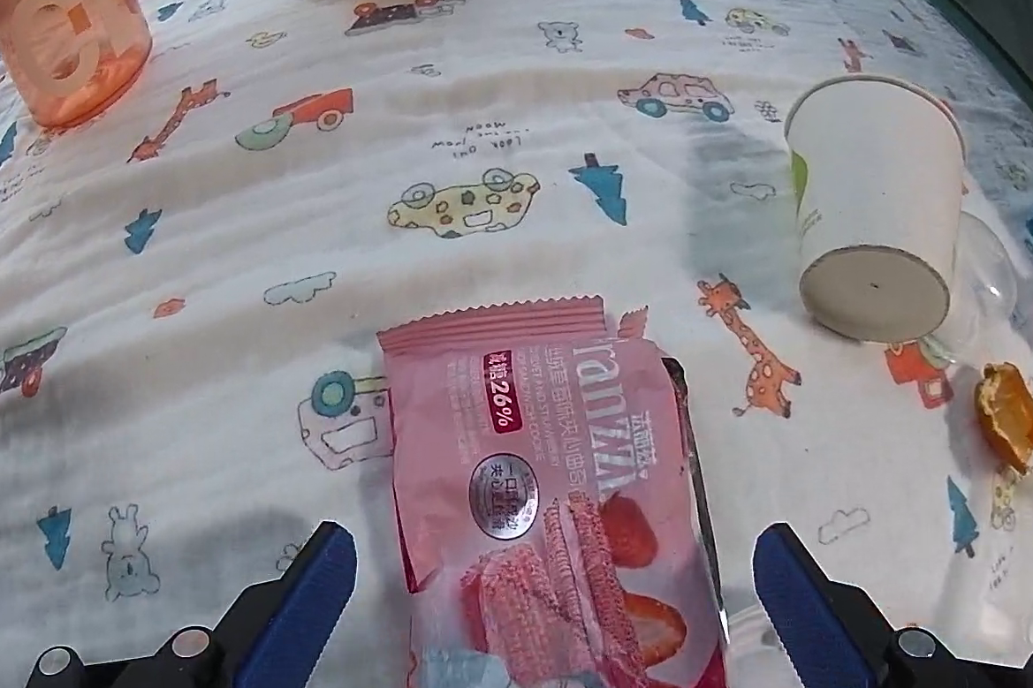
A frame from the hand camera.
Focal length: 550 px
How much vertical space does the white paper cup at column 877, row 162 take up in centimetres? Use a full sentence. The white paper cup at column 877, row 162 stands 6.0 cm high.
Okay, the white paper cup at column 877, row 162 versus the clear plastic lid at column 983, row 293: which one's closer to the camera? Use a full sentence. Looking at the white paper cup at column 877, row 162 and the clear plastic lid at column 983, row 293, what sits nearer the lens is the white paper cup.
